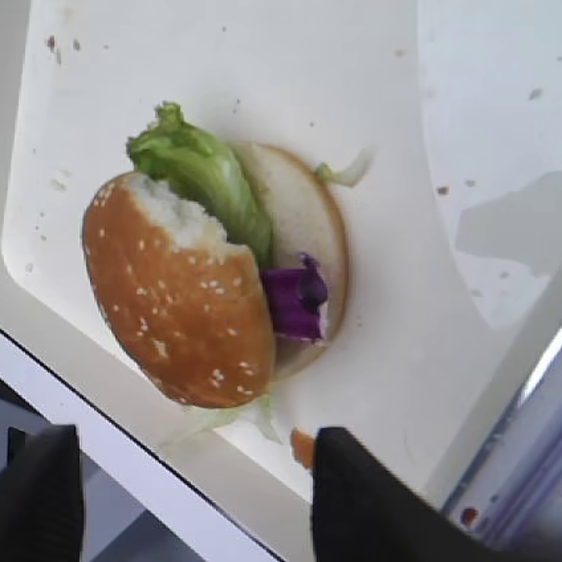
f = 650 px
gripper opening for the burger (cm): 9.3
the burger z-depth (cm): 18.3
